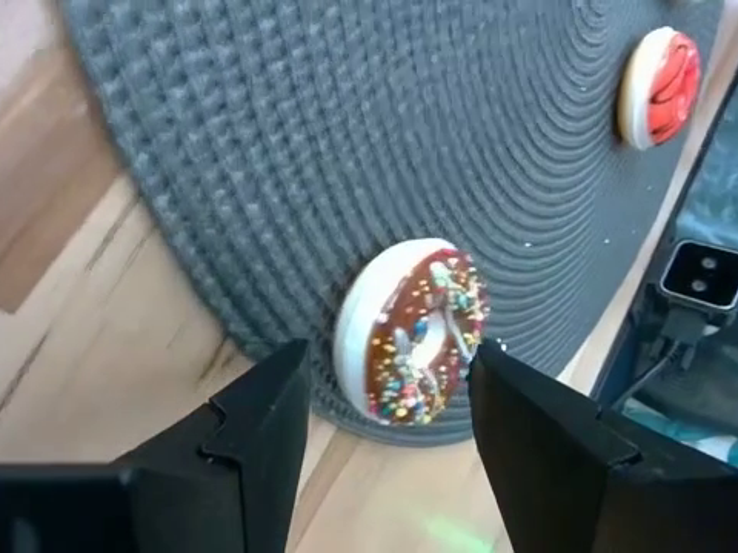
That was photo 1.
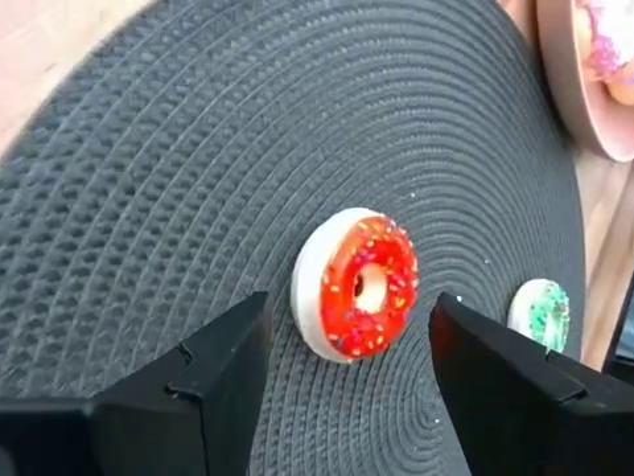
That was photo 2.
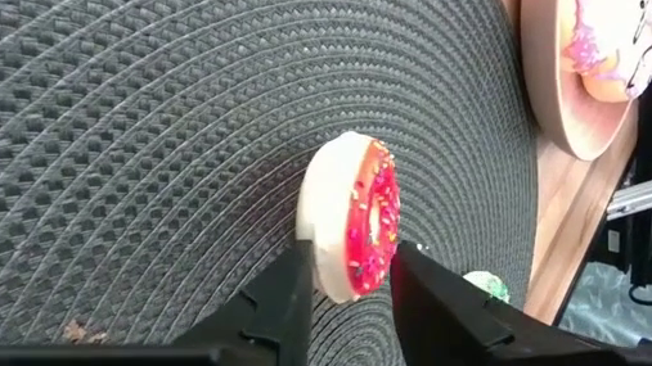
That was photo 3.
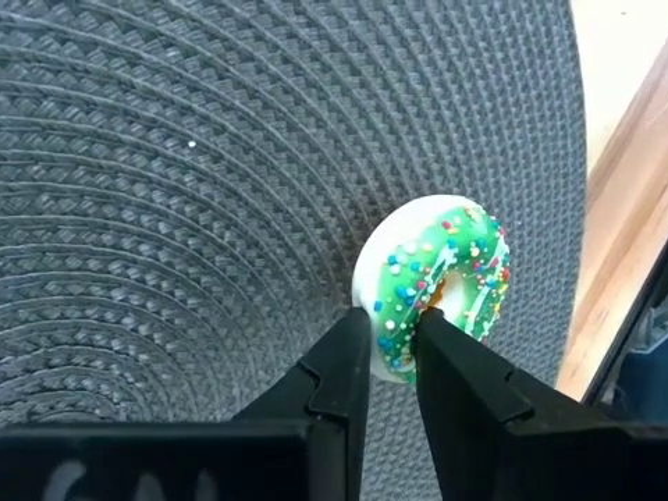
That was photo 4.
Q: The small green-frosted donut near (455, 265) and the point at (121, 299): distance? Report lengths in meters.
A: 0.073 m
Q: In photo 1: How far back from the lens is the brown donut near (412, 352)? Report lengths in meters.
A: 0.118 m
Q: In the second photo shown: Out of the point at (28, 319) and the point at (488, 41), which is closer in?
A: the point at (28, 319)
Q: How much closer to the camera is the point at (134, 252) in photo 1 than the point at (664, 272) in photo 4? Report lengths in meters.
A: 0.158 m
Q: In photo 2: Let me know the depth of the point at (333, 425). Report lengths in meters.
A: 0.153 m
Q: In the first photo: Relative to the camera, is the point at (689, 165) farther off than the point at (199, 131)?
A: yes
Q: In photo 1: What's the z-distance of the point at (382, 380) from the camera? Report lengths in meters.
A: 0.113 m
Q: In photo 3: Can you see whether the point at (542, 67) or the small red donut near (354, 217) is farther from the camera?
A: the point at (542, 67)
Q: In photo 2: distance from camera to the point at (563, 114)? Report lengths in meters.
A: 0.246 m
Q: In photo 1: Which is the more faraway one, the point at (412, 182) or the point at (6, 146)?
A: the point at (412, 182)
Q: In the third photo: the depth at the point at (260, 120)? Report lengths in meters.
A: 0.116 m
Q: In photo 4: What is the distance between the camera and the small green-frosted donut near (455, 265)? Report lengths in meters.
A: 0.106 m
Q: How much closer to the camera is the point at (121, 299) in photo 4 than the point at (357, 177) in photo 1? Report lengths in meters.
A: 0.025 m
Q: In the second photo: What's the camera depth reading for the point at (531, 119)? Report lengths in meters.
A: 0.239 m
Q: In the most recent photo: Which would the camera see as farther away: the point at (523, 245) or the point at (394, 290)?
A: the point at (523, 245)
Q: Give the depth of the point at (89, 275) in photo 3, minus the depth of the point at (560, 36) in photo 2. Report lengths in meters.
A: -0.126 m
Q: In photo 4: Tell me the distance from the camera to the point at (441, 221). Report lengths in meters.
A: 0.104 m
